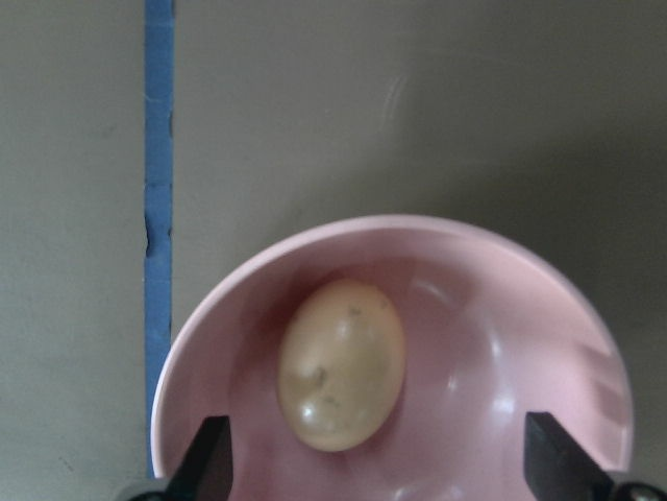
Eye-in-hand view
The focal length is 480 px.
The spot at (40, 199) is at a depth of 177 millimeters.
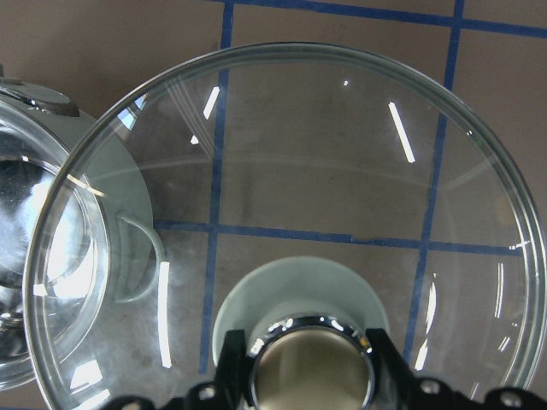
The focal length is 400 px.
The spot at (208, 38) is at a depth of 401 millimeters.
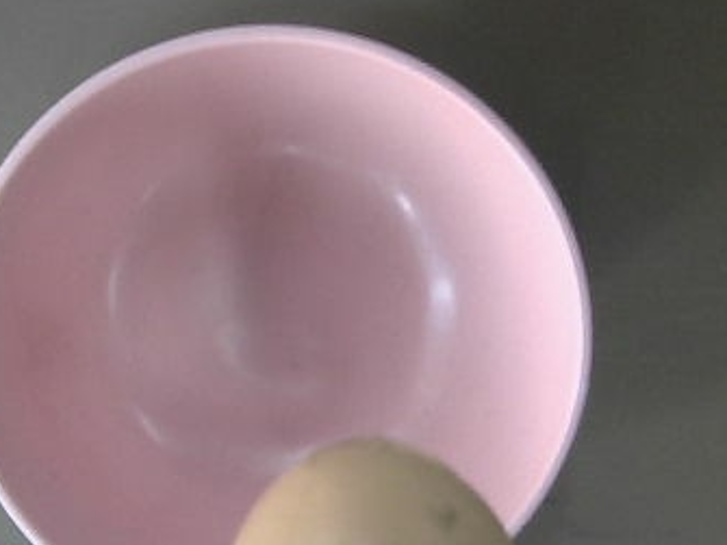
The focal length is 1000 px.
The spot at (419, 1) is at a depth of 253 millimeters.
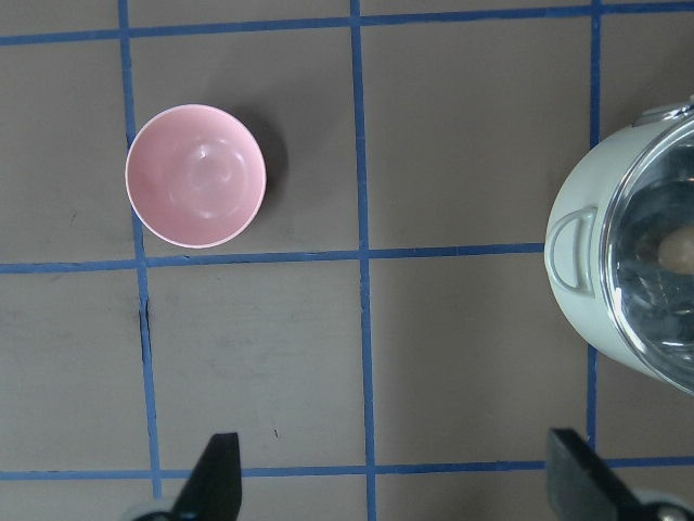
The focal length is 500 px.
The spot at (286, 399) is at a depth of 548 millimeters.
